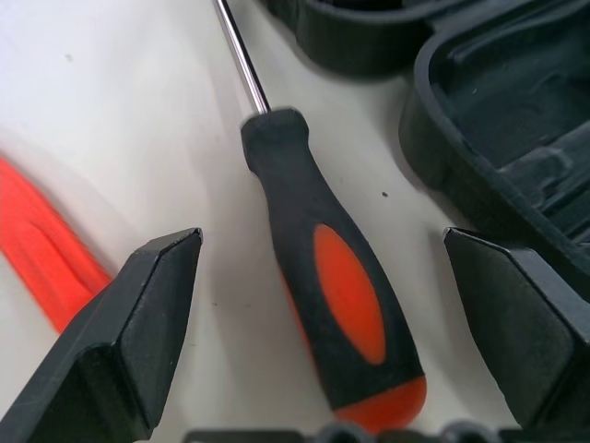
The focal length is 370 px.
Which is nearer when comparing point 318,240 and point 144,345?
point 144,345

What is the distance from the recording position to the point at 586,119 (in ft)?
0.39

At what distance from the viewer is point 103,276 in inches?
4.00

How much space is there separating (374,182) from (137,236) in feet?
0.25

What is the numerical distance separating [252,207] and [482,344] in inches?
2.86

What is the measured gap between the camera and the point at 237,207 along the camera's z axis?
0.12 meters

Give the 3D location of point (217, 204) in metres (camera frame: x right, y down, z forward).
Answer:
(-0.024, -0.006, 0.116)

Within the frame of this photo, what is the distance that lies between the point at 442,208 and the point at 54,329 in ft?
0.38

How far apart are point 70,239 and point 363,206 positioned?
0.287 feet

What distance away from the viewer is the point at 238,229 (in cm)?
11.2

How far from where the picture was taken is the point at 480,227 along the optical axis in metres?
0.10

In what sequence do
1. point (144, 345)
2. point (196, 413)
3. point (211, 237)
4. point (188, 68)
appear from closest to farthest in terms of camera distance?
1. point (144, 345)
2. point (196, 413)
3. point (211, 237)
4. point (188, 68)

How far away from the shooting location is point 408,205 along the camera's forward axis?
0.12 m

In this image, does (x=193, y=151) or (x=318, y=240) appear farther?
(x=193, y=151)

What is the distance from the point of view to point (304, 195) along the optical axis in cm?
9.7

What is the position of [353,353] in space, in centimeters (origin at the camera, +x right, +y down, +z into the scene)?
(1.3, 2.8, 8.0)

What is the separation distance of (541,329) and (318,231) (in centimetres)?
4.9

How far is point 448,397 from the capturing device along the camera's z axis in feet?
0.30

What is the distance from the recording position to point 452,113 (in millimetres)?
107

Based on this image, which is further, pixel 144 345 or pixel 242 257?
pixel 242 257

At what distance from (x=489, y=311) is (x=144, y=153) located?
113mm

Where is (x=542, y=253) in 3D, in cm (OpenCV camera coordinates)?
(6.1, 0.7, 8.7)

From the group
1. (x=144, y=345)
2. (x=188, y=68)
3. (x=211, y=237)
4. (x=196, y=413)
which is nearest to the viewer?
(x=144, y=345)
